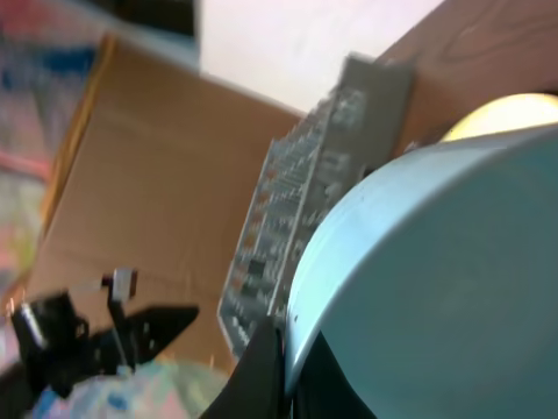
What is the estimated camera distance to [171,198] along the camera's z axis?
1098 mm

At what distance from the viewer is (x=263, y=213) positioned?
0.875 metres

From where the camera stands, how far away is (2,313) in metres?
1.036

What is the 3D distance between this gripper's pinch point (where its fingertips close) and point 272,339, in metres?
0.019

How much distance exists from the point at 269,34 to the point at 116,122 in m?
0.546

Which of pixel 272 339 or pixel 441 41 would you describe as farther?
pixel 441 41

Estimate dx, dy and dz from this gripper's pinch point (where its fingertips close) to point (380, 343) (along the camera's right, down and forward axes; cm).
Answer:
(3.4, 1.1, 3.2)

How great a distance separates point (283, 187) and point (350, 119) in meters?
0.267

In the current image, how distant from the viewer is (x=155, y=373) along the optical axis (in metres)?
1.081

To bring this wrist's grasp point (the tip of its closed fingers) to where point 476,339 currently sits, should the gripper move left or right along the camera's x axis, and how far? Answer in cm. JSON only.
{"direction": "right", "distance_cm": 6.7}

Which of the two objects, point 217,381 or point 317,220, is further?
point 217,381

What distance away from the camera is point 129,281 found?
532mm

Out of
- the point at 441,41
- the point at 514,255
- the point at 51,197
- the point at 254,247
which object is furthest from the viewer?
the point at 51,197

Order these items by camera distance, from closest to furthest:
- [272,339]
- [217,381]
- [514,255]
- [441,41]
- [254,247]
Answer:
1. [272,339]
2. [514,255]
3. [441,41]
4. [254,247]
5. [217,381]

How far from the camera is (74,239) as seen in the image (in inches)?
41.53

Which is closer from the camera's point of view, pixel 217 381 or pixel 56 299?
pixel 56 299

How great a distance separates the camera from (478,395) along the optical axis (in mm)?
129

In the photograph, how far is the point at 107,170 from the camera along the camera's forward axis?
3.515ft

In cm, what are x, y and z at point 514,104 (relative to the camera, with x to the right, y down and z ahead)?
(18.0, -8.0, 28.4)

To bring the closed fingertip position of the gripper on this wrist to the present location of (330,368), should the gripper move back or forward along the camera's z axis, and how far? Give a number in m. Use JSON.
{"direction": "back", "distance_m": 0.029}

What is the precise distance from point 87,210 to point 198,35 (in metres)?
0.565

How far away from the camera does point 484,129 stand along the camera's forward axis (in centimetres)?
30.8

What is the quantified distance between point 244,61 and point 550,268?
934 mm

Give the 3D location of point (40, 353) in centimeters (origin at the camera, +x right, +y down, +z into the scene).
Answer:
(-30.8, 18.5, 48.4)

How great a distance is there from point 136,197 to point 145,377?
0.517 meters

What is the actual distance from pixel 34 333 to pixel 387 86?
572 mm

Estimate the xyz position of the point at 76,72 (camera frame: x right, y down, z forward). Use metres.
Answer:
(-0.578, -0.390, 1.067)
